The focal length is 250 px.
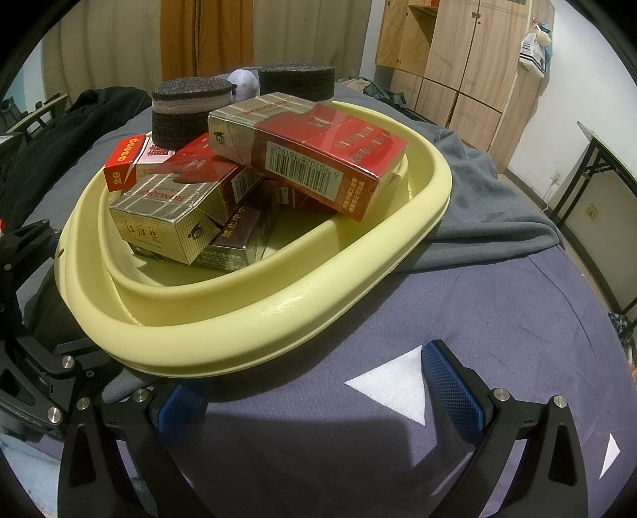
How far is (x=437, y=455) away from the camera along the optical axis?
0.251 feet

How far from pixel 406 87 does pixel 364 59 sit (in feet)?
1.242

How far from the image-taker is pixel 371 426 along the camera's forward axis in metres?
0.089

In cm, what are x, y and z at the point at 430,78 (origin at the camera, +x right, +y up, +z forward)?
(77.6, 129.6, 118.8)

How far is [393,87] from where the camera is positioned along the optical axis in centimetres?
147.1

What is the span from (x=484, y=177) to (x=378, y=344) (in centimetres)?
20.6

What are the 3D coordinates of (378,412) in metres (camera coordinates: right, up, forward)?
(0.027, -0.063, 0.093)

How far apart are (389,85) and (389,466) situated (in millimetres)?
2243

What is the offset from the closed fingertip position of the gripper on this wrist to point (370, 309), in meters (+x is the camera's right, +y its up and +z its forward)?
(0.026, 0.016, -0.004)

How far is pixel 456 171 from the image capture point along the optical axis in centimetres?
19.5

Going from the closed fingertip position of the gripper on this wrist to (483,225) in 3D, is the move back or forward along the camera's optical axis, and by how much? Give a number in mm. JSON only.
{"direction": "forward", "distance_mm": 30}

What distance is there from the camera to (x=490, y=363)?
0.330ft

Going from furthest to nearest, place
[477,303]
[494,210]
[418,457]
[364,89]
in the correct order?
1. [364,89]
2. [494,210]
3. [477,303]
4. [418,457]

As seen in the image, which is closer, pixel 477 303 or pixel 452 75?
pixel 477 303

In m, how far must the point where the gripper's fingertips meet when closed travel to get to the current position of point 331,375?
0.028

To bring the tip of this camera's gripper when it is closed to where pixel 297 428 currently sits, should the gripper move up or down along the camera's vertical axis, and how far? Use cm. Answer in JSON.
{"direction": "down", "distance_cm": 3.1}

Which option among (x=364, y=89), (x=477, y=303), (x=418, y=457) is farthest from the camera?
(x=364, y=89)

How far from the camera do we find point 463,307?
0.123 meters

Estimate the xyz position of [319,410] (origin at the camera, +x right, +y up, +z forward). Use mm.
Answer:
(1, -61, 94)

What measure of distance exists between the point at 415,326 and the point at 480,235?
0.102 meters

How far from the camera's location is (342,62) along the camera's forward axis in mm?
1284

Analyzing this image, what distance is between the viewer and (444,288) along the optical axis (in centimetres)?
13.3

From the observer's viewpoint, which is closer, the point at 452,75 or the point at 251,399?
the point at 251,399

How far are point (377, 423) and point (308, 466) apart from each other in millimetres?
35

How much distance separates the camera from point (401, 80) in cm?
137.4

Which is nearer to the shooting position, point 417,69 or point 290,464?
point 290,464

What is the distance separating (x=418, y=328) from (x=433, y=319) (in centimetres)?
1.0
